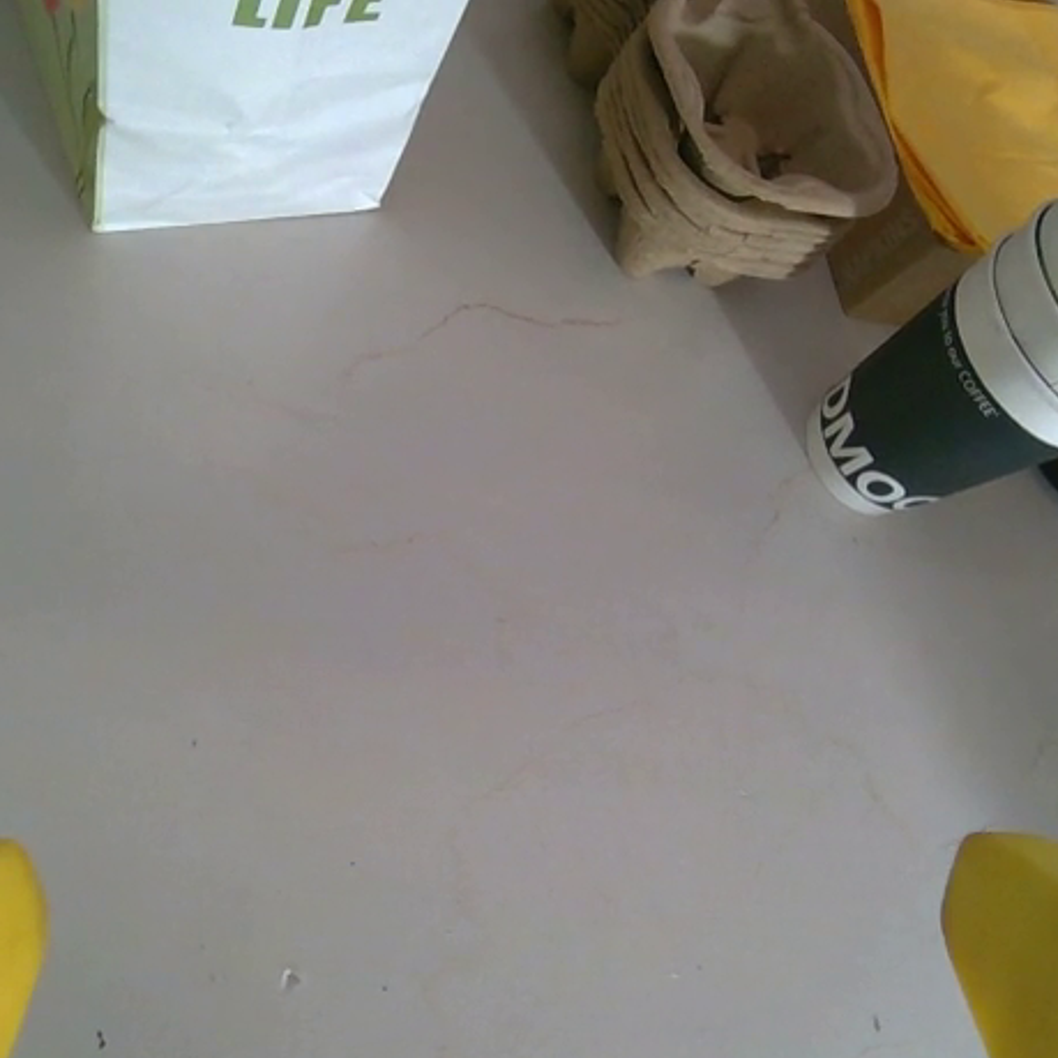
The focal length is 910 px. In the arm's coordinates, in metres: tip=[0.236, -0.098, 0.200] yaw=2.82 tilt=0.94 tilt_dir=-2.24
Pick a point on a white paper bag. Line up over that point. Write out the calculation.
White paper bag: at (206, 109)
Going straight down, the gripper lands at: (210, 921)
Offset right in the picture ≈ -0.036 m
Offset up in the picture ≈ 0.224 m
Picture right, in the arm's axes = (cos(yaw), sin(yaw)) = (cos(2.82), sin(2.82)) = (-0.949, 0.316)
Picture up, in the arm's axes = (-sin(yaw), cos(yaw)) = (-0.316, -0.949)
Move = offset right · picture right + offset up · picture up = -0.036 · (-0.949, 0.316) + 0.224 · (-0.316, -0.949) = (-0.037, -0.224) m
New position = tip + move = (0.236, -0.098) + (-0.037, -0.224) = (0.199, -0.322) m
Distance to move = √((-0.037)² + (-0.224)²) = 0.227 m
Lined up to begin with (within 0.02 m)? 0.227 ≥ 0.02, so no
